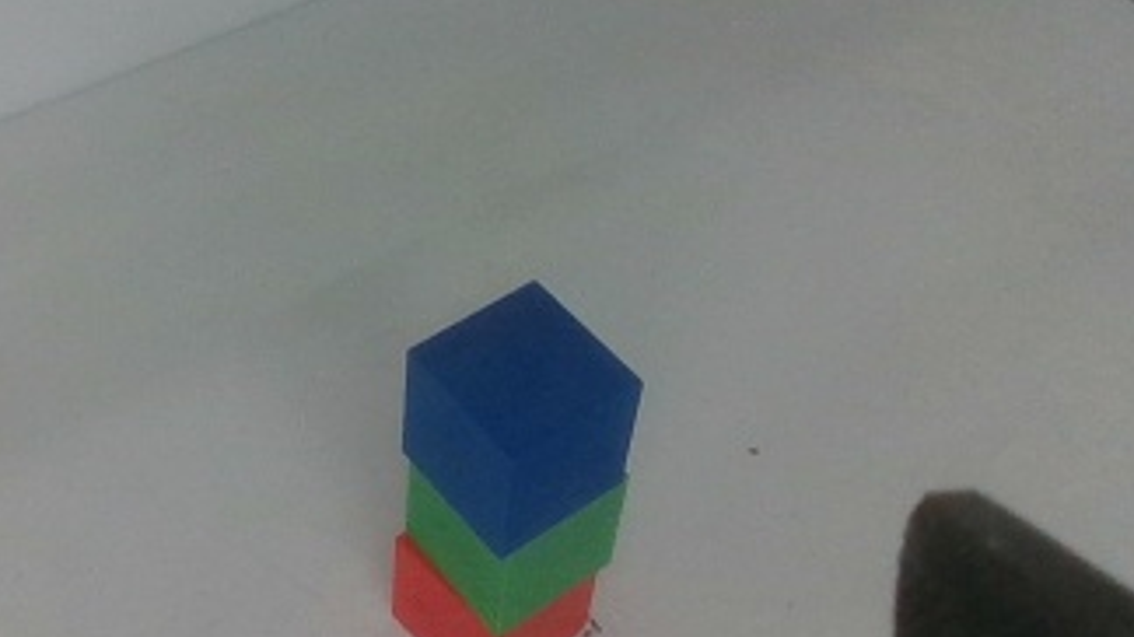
### how far away is the blue cube near (x=523, y=393) from the camera in this shot
[1] 10 in
[2] 18 in
[2]

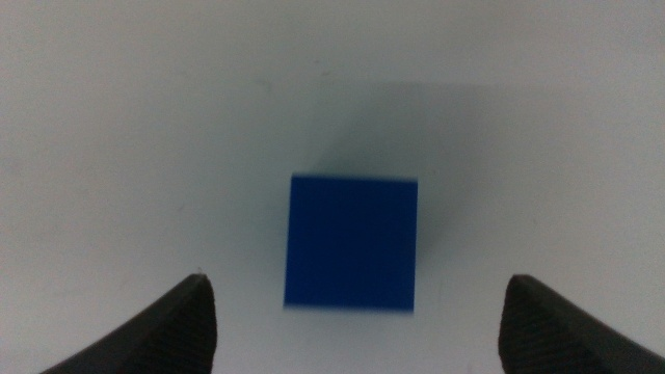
### how far away is the blue cube near (x=351, y=214) from the camera in this shot
[1] 2 in
[2] 1 in
[3] 7 in
[4] 4 in
[3]

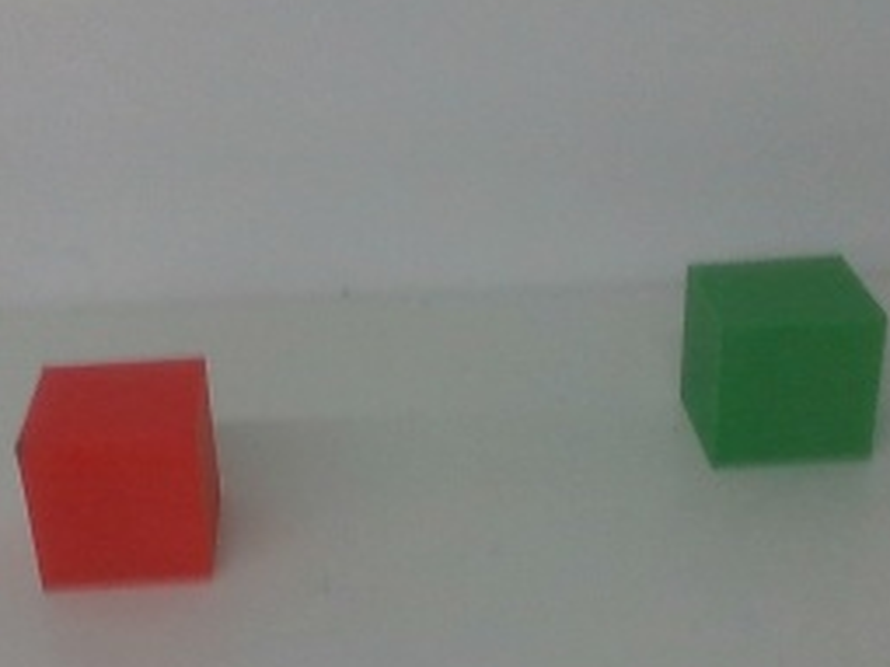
### how far away is the green cube near (x=787, y=330) from the camera in this shot
[1] 31 in
[2] 19 in
[2]

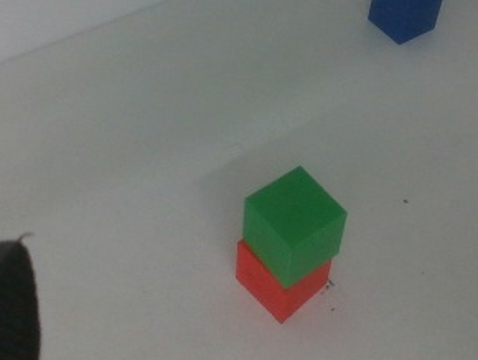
### how far away is the green cube near (x=294, y=213) from the camera in this shot
[1] 19 in
[2] 29 in
[1]

